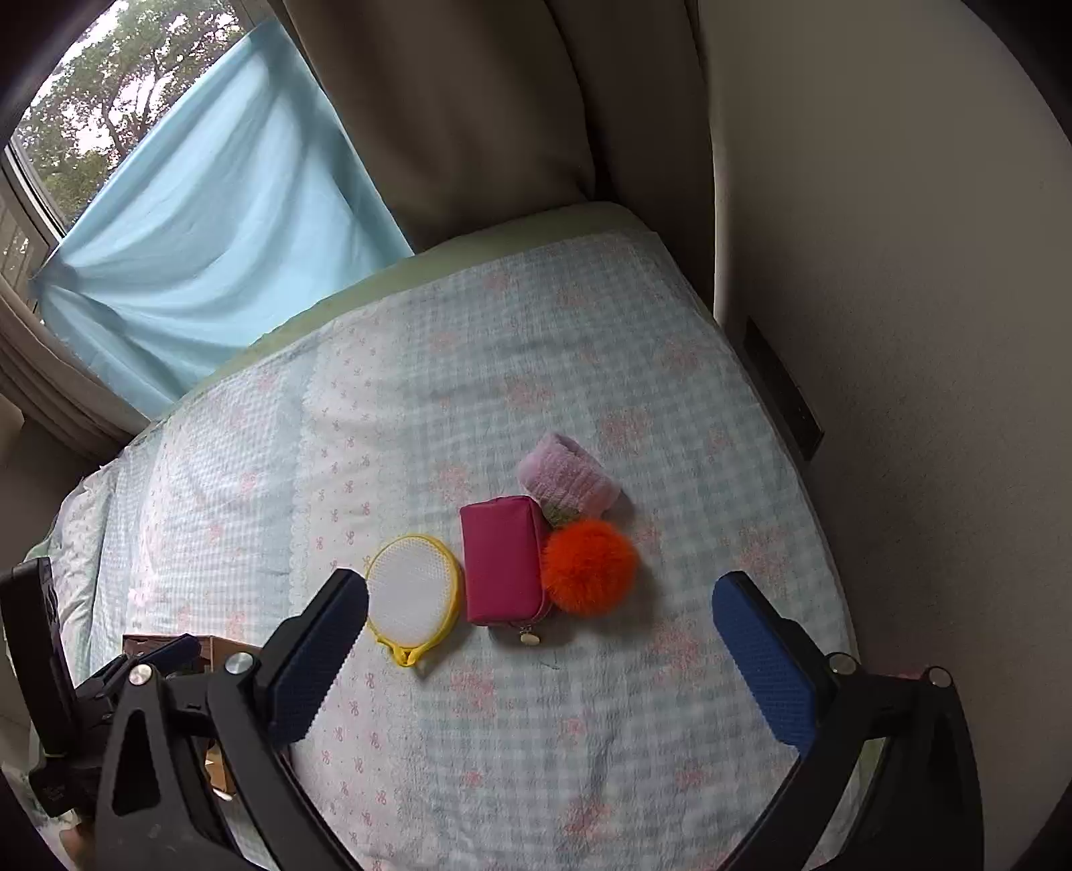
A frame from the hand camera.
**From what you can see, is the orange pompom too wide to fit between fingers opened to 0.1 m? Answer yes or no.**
No

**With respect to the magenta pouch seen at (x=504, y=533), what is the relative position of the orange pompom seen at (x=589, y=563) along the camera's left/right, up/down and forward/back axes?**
0.062 m to the right, 0.014 m down, 0.040 m back

